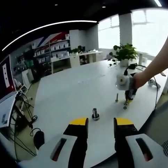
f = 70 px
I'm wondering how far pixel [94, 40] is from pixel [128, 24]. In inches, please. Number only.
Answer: 116
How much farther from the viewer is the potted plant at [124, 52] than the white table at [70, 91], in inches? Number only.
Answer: 10
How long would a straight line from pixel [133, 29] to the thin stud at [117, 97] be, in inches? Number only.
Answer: 110
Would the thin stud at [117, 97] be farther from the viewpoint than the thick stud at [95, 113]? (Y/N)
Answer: Y.
